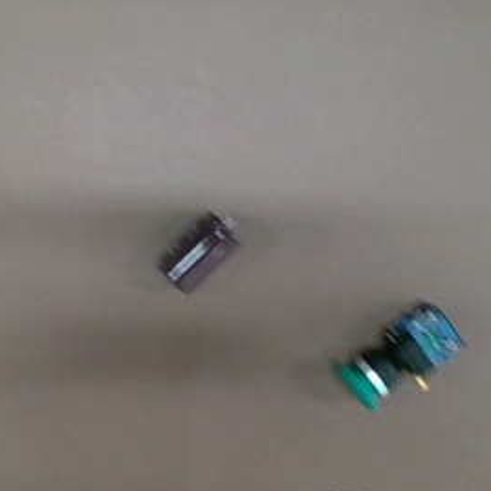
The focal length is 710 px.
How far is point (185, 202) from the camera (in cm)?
48.2
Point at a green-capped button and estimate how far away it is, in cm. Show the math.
Location: (400, 358)
Edge pixels: (354, 395), (451, 322)
Size in pixels = sqrt((451 - 354)^2 + (395 - 322)^2) = 121 px
Real size ≈ 8.0 cm
Depth = focal length * real size / size in pixels = 710 * 8.0 / 121 = 46.9 cm
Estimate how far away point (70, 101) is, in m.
0.474
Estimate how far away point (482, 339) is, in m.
0.494
